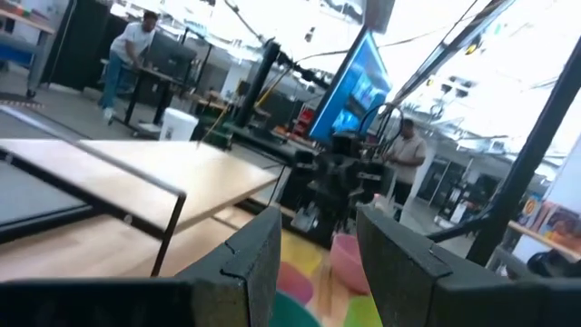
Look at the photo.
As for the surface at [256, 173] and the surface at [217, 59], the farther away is the surface at [217, 59].
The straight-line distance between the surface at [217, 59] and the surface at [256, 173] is 5.05 metres.
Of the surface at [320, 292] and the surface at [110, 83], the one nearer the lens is the surface at [320, 292].
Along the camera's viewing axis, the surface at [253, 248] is 0.07 metres out.
